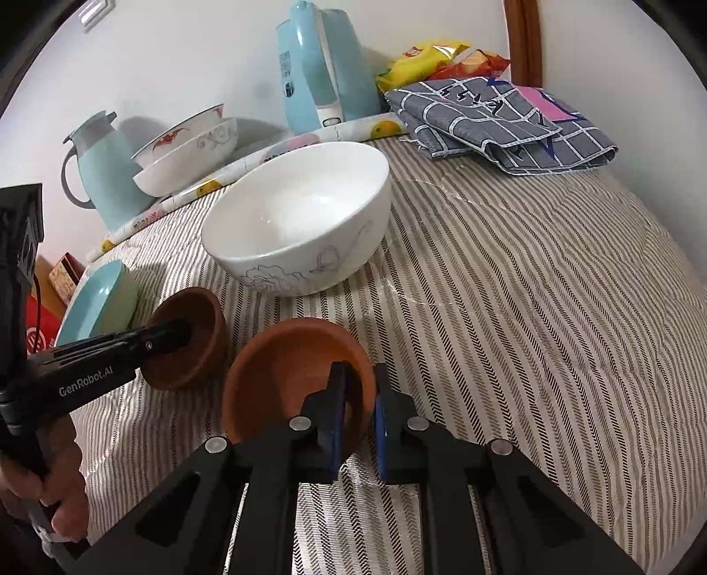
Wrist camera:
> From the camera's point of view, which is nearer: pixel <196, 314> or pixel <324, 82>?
Pixel <196, 314>.
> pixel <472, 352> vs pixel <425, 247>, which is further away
Pixel <425, 247>.
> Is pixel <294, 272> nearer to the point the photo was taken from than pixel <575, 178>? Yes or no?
Yes.
